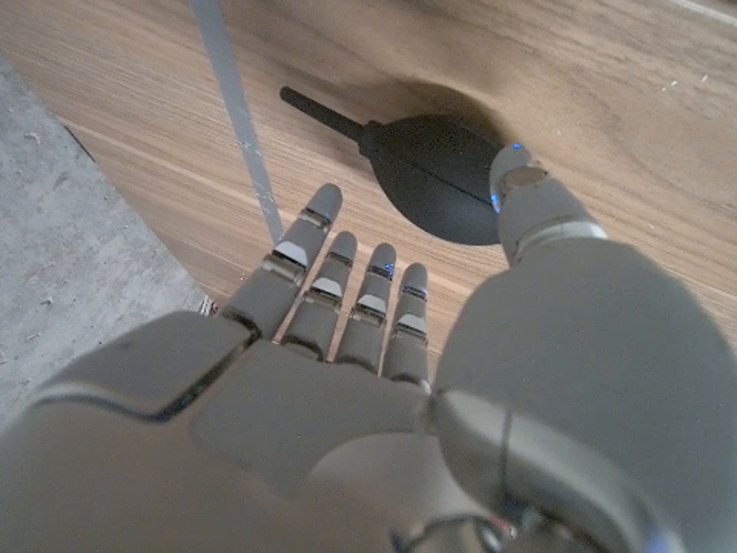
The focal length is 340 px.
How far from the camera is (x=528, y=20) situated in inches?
5.02

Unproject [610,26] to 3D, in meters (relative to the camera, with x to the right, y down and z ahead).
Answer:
(0.085, -0.081, 0.119)

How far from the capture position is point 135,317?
52.6 centimetres

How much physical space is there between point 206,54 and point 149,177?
0.205 metres

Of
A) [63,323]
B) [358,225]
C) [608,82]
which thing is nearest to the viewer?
[608,82]

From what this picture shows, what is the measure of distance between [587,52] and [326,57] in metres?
0.115

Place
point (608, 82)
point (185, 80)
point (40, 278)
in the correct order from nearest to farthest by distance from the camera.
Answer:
point (608, 82) < point (185, 80) < point (40, 278)

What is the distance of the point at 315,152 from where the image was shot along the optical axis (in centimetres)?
23.1

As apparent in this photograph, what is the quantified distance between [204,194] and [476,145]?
0.289 meters

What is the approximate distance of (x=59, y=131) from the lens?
34.0 centimetres

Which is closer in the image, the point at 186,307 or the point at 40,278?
the point at 40,278

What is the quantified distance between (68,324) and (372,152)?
0.457 metres

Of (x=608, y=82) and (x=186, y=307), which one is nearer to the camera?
(x=608, y=82)

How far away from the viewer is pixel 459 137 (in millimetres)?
143

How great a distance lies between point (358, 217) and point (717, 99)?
203mm

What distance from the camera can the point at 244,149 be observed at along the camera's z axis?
259 millimetres

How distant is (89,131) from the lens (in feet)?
1.074

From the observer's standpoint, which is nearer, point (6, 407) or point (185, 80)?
point (185, 80)

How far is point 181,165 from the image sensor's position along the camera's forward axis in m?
0.314

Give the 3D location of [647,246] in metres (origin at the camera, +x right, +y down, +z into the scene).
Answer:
(0.156, -0.015, 0.186)

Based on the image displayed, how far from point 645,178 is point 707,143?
0.024m

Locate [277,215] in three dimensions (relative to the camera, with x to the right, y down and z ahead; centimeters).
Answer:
(-8.4, -5.1, 32.1)

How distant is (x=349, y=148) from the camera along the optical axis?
0.216 metres
